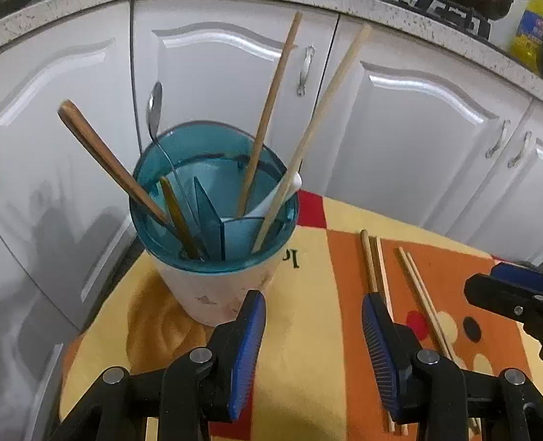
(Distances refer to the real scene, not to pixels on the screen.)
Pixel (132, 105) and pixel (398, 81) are 0.628 metres apart.
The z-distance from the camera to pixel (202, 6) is 0.476 metres.
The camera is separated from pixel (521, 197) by 0.580 metres.
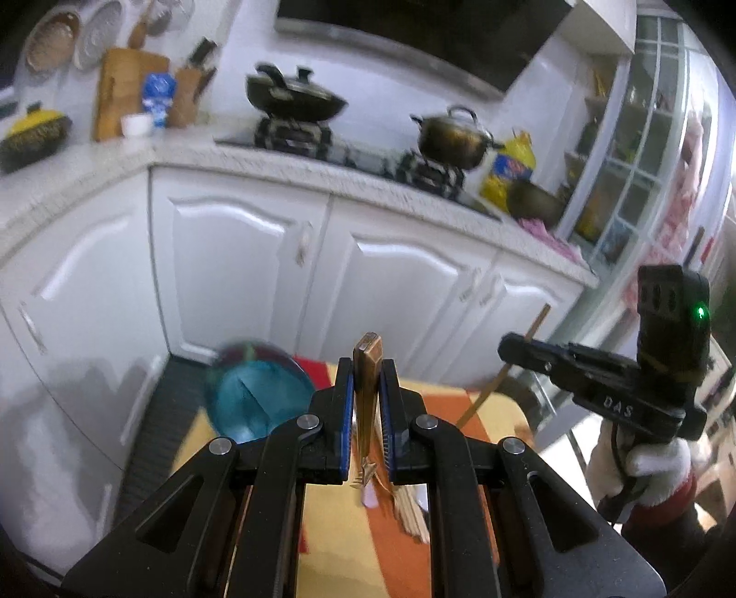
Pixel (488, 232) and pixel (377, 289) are 0.314 metres apart.
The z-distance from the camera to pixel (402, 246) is 0.660 metres.
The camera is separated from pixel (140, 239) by 0.525 metres.
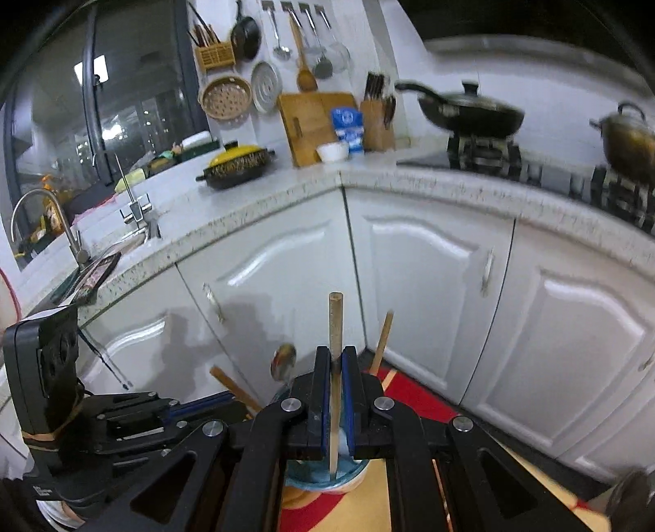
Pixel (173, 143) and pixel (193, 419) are 1.152 metres apart.
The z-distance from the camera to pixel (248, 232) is 0.525 metres.
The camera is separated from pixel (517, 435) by 0.535 metres.
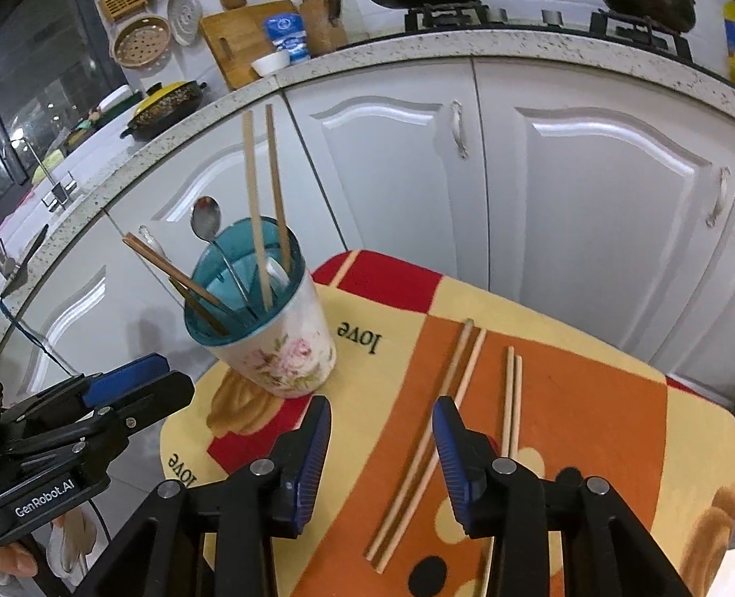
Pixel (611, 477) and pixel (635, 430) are 0.048 metres apart.
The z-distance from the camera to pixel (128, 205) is 0.448 metres.
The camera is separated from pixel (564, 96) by 0.322 metres.
